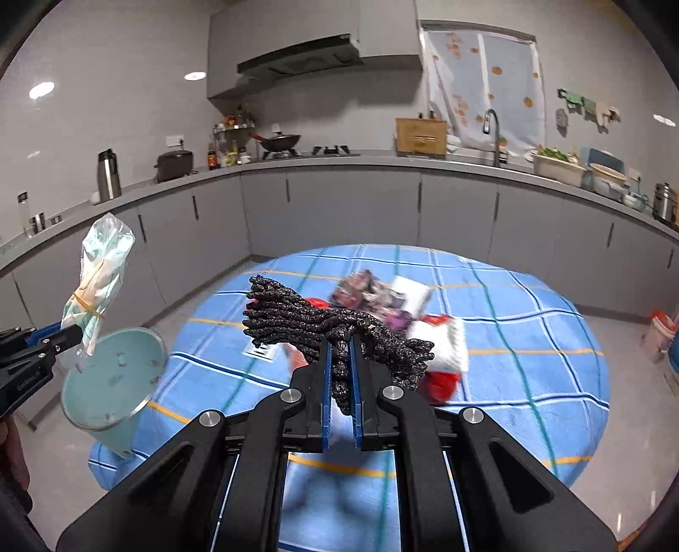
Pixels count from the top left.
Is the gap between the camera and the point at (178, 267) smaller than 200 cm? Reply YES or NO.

YES.

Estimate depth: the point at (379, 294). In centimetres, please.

Roughly 32.4 cm.

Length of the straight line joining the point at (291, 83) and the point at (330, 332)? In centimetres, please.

Approximately 237.8 cm.

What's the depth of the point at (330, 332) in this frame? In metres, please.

It's 0.130 m away.

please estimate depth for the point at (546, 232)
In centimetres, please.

The point at (546, 232) sits about 108.5 cm away.

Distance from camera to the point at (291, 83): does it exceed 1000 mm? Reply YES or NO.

YES.

